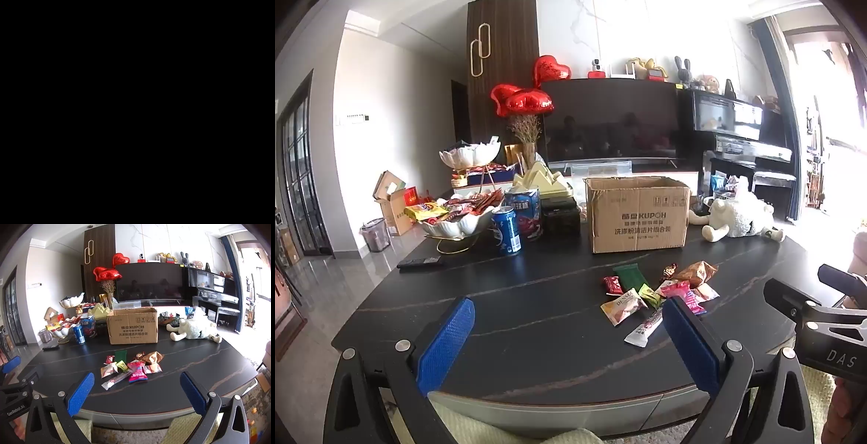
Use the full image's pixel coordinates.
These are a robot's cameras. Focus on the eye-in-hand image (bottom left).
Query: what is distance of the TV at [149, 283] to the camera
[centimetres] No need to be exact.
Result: Roughly 163 centimetres.
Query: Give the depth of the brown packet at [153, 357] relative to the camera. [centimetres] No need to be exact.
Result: The camera is 37 centimetres from the brown packet at [153, 357].
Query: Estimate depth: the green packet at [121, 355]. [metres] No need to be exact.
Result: The camera is 0.43 metres from the green packet at [121, 355].
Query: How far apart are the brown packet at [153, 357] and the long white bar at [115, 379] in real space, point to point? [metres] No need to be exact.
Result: roughly 0.15 metres
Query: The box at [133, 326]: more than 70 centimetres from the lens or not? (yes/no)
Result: no
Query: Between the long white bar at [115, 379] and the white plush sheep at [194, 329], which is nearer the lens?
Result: That's the long white bar.
